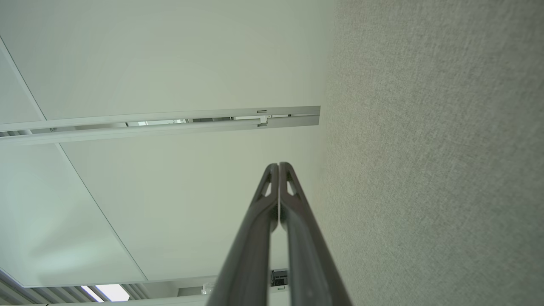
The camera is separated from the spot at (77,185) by 84.7cm.
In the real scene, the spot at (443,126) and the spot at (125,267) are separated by 155.7cm, point to point.
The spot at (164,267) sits 120.3cm from the camera.
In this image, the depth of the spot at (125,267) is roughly 116.7cm.
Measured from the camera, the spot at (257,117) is 77.5cm away.
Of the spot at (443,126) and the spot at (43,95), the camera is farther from the spot at (43,95).
